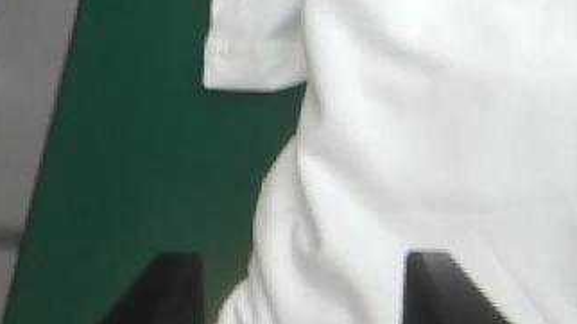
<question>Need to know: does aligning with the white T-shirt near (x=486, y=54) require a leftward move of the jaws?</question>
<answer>Nope</answer>
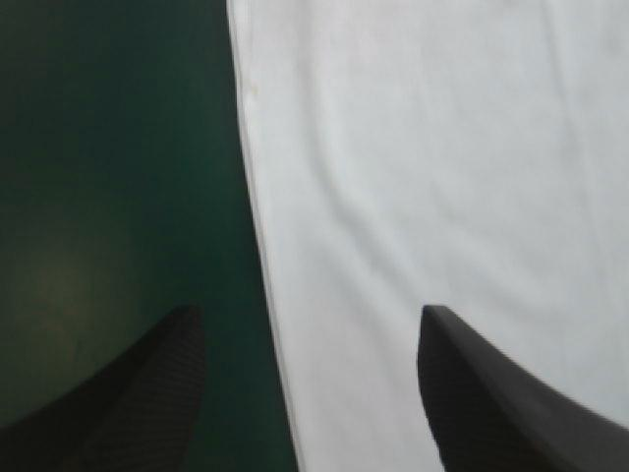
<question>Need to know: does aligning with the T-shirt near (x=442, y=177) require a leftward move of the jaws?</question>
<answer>Nope</answer>
